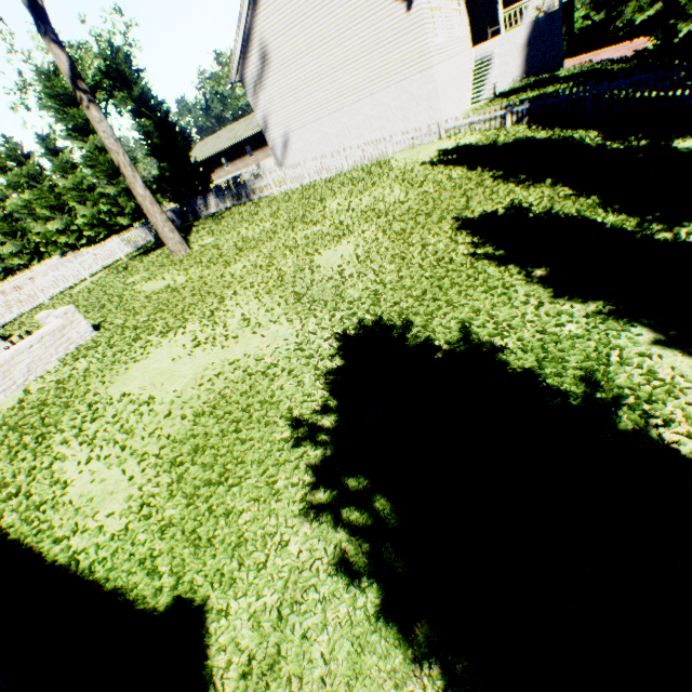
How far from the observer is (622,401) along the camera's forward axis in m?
3.80

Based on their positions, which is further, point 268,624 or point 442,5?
point 442,5

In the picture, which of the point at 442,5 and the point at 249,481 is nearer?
the point at 249,481

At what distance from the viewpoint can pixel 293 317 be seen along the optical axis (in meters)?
7.00

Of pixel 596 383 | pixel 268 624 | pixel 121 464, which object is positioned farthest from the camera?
pixel 121 464

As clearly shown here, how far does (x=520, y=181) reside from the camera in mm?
9312

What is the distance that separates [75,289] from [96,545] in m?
22.1

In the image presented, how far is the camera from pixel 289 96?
18.8 m

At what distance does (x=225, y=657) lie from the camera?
2.85 metres

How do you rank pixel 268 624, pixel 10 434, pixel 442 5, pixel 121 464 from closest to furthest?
pixel 268 624 → pixel 121 464 → pixel 10 434 → pixel 442 5

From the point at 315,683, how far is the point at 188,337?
21.9 feet

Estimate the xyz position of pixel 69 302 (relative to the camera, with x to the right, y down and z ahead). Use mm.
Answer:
(-13598, -2156, 17031)

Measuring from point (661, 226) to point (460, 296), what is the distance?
4225mm

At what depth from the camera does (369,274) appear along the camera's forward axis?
7.56 metres

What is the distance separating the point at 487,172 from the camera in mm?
10336

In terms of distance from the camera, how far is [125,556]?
12.5ft

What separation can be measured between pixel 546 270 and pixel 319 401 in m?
4.56

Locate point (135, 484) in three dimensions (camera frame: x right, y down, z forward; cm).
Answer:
(-280, 185, 461)

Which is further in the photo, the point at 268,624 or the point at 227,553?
the point at 227,553

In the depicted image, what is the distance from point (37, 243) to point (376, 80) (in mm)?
49823

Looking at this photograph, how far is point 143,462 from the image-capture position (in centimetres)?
492

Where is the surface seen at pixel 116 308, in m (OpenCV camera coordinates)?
(-8.02, -1.30, 12.07)

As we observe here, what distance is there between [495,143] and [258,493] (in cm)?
1471
